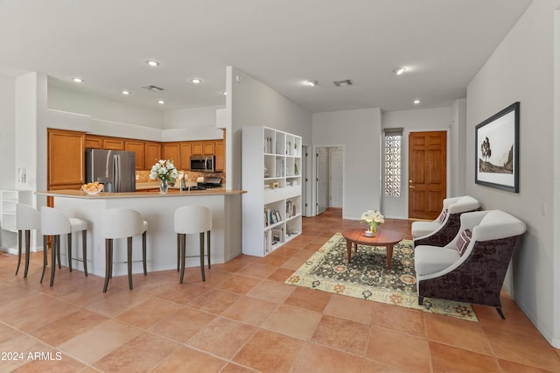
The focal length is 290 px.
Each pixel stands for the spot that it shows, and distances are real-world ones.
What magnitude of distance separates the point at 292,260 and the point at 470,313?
7.66 feet

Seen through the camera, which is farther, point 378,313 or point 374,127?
point 374,127

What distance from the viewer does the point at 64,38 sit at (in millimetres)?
3547

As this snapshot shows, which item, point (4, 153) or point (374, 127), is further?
point (374, 127)

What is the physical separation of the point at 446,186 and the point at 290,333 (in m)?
6.70

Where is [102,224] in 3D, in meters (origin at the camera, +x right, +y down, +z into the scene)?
(-2.03, 0.44, 3.28)

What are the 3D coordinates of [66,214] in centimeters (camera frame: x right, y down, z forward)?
(-298, 39, 401)

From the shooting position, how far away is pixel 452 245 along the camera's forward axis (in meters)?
3.60

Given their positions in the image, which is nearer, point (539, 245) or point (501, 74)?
point (539, 245)

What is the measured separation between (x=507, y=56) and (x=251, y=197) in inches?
149

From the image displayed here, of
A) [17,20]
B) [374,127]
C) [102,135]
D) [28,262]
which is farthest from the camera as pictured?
[374,127]

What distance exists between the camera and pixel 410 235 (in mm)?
6059

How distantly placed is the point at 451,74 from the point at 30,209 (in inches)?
260

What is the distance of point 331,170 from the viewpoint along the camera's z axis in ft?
33.1

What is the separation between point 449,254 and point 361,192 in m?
4.79

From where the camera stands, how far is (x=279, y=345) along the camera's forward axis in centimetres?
228

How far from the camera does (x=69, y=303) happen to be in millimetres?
2969

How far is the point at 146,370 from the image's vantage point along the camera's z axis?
1974 millimetres

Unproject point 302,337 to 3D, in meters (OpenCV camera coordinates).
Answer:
(0.19, 1.25, 2.38)

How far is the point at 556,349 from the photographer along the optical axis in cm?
222

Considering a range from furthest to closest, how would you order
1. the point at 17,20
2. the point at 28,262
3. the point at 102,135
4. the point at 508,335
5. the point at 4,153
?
the point at 102,135 → the point at 4,153 → the point at 28,262 → the point at 17,20 → the point at 508,335

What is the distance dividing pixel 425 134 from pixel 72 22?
7.70 metres

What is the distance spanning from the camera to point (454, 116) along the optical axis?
22.2ft
